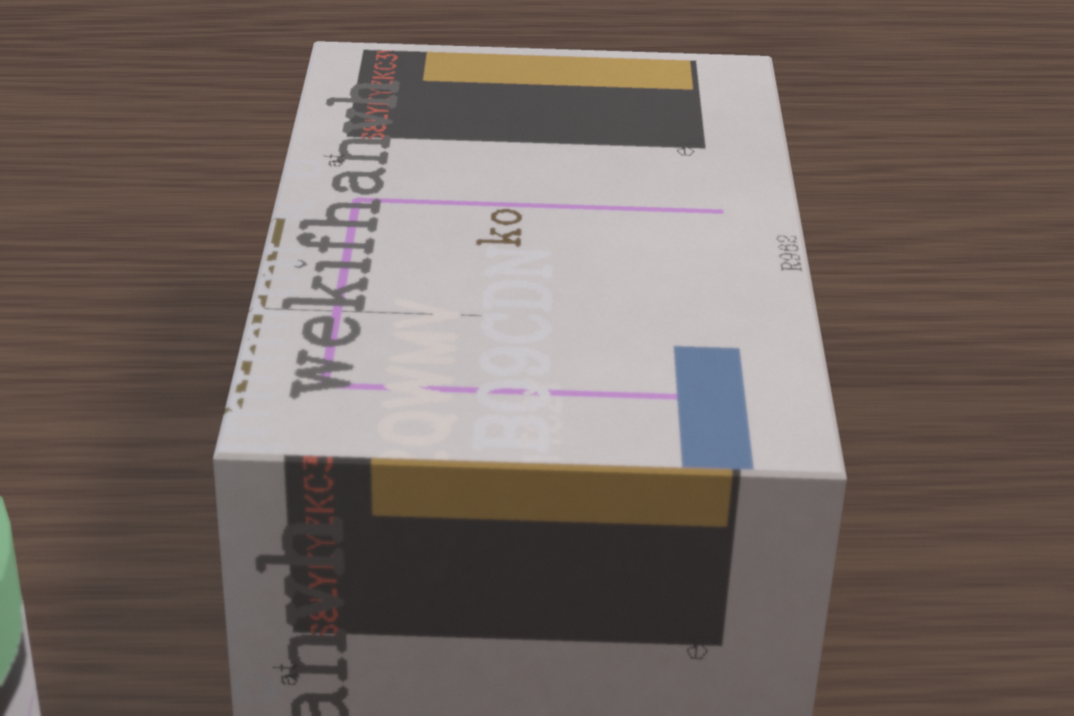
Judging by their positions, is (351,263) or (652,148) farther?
(652,148)

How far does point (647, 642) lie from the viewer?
35.0 centimetres

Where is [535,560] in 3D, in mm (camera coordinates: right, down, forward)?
(0, 34, 339)

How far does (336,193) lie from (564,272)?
52 mm

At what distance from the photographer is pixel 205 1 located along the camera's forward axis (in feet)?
2.08

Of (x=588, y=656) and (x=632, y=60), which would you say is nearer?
(x=588, y=656)

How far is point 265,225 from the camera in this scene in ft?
1.72

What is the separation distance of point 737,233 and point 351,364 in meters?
0.09

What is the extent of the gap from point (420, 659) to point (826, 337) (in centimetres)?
17.2

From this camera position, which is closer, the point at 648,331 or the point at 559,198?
the point at 648,331

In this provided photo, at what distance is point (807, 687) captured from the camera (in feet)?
1.17

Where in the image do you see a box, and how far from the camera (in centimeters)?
(530, 396), 34.4 centimeters

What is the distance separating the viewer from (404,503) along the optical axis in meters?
0.33

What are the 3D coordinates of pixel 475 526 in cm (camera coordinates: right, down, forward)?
(-1.0, 2.8, 33.6)

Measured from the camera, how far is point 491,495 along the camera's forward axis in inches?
13.06

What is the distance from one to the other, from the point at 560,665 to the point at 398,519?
4.2 cm

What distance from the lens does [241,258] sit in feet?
1.67

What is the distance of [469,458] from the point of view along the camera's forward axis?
329 mm
